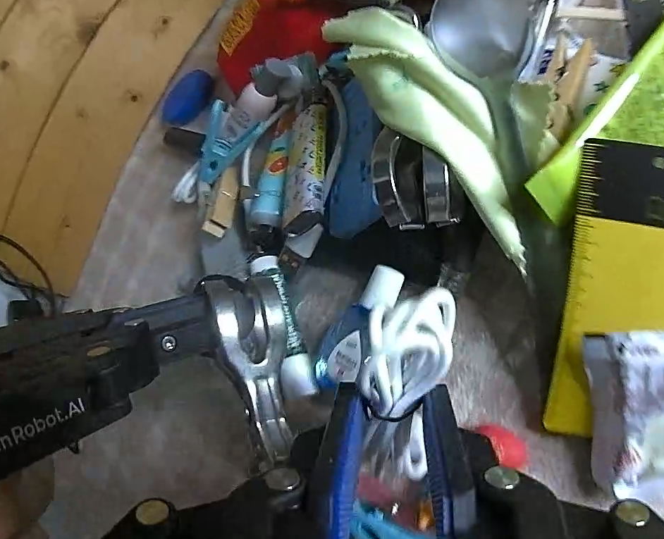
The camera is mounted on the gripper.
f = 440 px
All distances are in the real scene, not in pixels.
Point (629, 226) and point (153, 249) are 28.4 cm apart.
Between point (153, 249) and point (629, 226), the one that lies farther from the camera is point (153, 249).
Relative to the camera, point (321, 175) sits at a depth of 18.3 cm.
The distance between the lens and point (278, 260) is 21.1 cm.
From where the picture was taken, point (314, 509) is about 7.3 cm away.
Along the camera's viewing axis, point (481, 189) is 12.7 cm out.
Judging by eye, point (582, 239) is 11.3 cm from the camera.
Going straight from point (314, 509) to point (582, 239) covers 10.2 cm.
